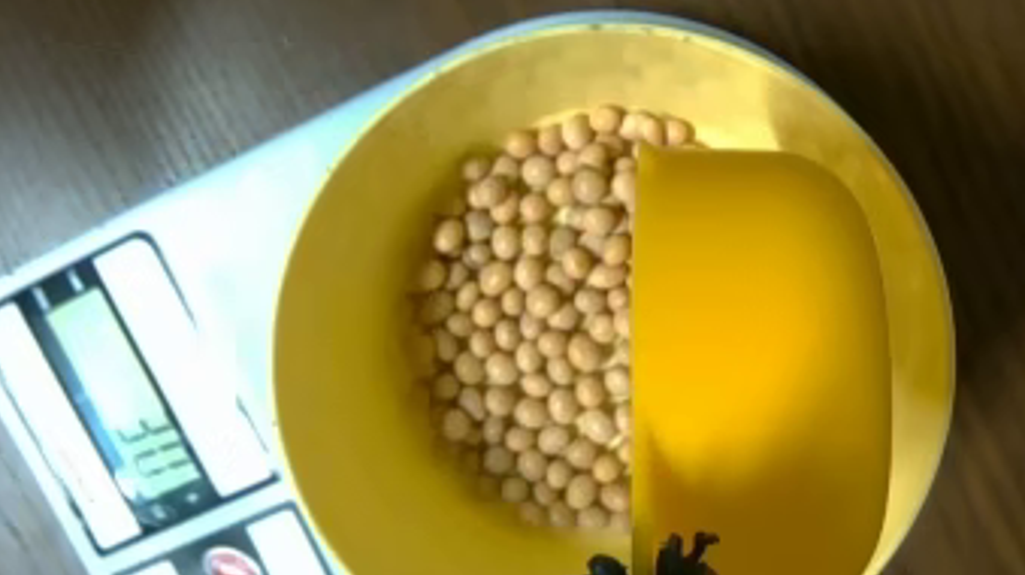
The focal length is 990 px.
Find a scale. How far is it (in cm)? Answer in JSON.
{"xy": [116, 337], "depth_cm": 23.4}
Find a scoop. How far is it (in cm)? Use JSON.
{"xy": [760, 340], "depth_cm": 11.4}
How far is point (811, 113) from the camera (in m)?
0.166
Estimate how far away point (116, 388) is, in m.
0.237
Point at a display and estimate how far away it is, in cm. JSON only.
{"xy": [149, 458], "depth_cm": 24.0}
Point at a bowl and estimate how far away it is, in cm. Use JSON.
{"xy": [436, 552], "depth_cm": 19.2}
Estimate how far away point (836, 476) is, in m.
0.117
